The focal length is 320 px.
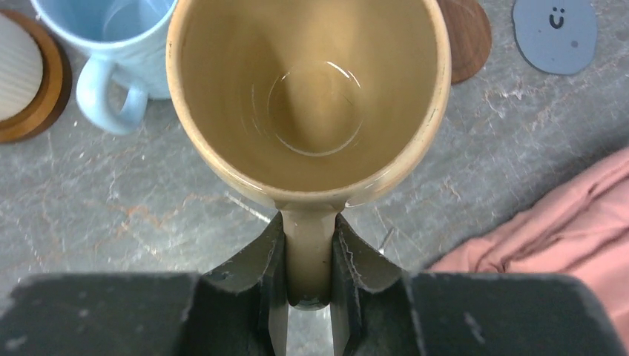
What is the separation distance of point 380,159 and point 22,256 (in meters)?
0.307

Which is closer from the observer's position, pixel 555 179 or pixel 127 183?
pixel 127 183

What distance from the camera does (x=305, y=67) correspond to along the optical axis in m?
0.152

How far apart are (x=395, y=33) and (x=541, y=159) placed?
10.11 inches

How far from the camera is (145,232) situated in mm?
265

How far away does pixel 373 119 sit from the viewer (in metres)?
0.142

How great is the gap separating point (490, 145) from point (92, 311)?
12.58 inches

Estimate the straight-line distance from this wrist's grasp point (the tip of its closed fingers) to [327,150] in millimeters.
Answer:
33

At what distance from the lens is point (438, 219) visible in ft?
0.927

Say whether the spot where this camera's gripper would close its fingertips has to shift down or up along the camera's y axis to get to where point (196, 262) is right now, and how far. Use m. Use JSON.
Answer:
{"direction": "down", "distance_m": 0.053}

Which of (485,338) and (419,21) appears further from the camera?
(419,21)

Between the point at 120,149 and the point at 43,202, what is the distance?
0.245 ft

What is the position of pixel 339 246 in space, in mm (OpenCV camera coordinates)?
(8, 20, 97)

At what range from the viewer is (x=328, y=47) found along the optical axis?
14.5cm

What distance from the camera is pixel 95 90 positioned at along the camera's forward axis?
193 millimetres

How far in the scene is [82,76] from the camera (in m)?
0.191

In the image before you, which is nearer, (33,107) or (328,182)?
(328,182)

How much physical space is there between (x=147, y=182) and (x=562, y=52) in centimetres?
39.3

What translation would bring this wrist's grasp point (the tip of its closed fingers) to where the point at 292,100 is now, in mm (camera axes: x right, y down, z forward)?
(-8, -55, 6)

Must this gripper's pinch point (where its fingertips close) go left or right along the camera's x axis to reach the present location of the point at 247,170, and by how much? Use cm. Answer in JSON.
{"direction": "left", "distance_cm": 1.9}

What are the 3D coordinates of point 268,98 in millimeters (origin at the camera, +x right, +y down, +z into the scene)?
(-21, -39, 153)

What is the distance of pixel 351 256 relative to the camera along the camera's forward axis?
0.089 metres

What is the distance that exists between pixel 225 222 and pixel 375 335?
0.239 meters

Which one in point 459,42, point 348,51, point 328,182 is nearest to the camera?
point 328,182

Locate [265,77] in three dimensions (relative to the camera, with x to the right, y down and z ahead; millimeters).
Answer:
(-21, -46, 146)

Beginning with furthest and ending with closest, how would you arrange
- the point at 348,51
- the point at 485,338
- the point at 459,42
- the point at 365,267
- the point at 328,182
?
the point at 459,42 → the point at 348,51 → the point at 328,182 → the point at 365,267 → the point at 485,338

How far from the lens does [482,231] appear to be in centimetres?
28.5
